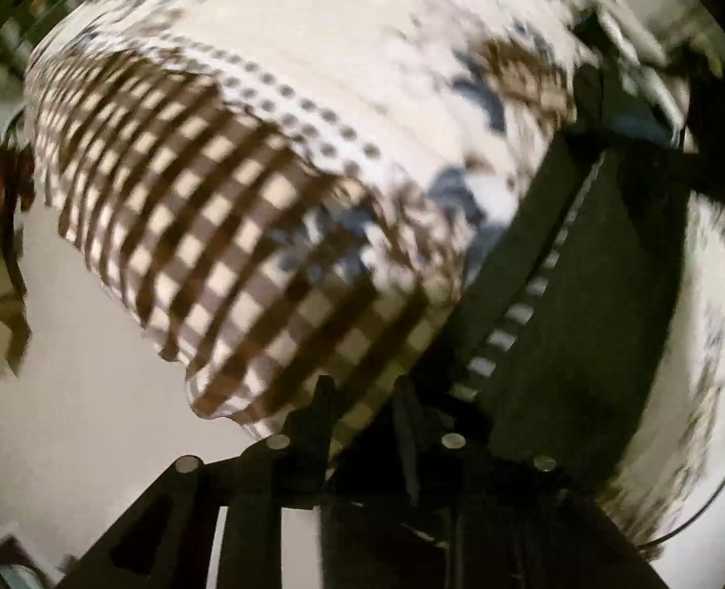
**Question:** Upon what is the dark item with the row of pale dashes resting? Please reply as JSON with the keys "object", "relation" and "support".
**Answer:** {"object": "dark item with pale dashes", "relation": "on", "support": "patterned bedding"}

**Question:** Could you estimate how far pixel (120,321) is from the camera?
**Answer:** 237 mm

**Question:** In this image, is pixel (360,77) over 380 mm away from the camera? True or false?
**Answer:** false

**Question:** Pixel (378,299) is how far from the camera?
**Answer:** 161 mm

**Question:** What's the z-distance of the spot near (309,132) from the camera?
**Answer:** 166 mm

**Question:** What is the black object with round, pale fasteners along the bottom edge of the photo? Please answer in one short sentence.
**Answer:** It is the gripper to which the camera belongs.

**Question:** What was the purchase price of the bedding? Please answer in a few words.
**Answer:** The photo cannot show this.

